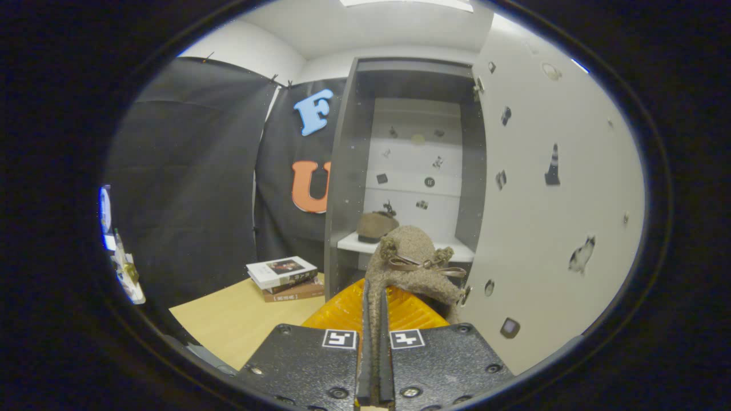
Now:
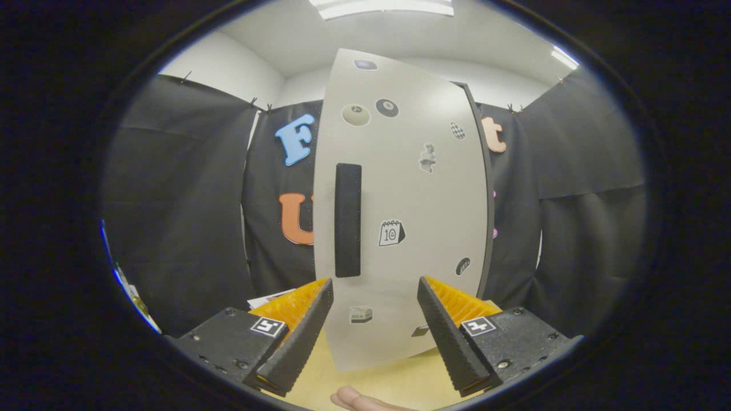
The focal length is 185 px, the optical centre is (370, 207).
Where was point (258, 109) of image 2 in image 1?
[278, 85]
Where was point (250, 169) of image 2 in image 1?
[266, 138]
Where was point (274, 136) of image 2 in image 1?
[293, 109]
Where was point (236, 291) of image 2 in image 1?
[238, 257]
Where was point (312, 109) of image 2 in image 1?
[331, 85]
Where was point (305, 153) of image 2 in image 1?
[322, 124]
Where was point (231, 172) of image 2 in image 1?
[247, 141]
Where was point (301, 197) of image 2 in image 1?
[314, 165]
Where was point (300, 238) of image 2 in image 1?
[308, 205]
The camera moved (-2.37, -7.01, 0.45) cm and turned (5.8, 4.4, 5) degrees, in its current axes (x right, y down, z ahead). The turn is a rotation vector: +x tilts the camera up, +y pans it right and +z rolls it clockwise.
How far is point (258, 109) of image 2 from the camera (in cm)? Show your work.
Match in image 1: (278, 85)
Lens distortion: too large to triangulate
Depth ≈ 97.9 cm
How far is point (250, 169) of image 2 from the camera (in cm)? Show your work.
Match in image 1: (266, 138)
Lens distortion: too large to triangulate
Depth ≈ 94.7 cm
